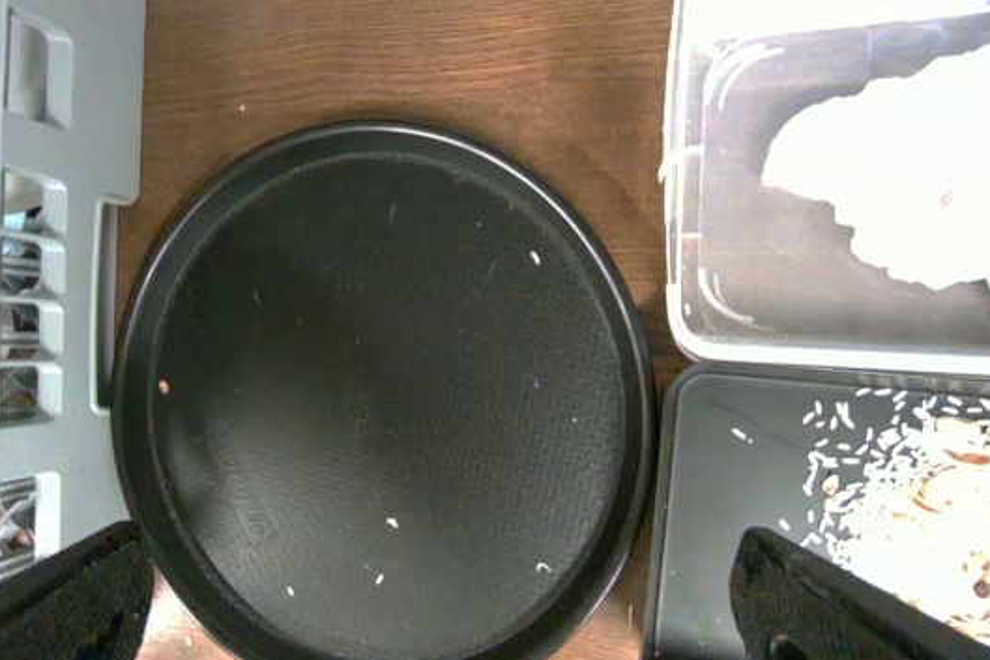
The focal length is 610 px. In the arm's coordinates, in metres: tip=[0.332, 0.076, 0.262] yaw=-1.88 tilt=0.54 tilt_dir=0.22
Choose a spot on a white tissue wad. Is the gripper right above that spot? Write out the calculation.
White tissue wad: pixel (912, 169)
Where the gripper would land: (574, 411)
Offset right in the picture ≈ 0.161 m
Offset up in the picture ≈ 0.122 m
Picture right, in the arm's axes = (cos(yaw), sin(yaw)) = (cos(-1.88), sin(-1.88)) = (-0.304, -0.953)
Picture up, in the arm's axes = (-sin(yaw), cos(yaw)) = (0.953, -0.304)
Move = offset right × picture right + offset up × picture up = 0.161 × (-0.304, -0.953) + 0.122 × (0.953, -0.304) = (0.067, -0.191) m
New position = tip + move = (0.332, 0.076) + (0.067, -0.191) = (0.399, -0.115) m
Length of the move = √(0.067² + (-0.191)²) = 0.202 m
Lined up (within 0.02 m)? 0.202 ≥ 0.02, so no
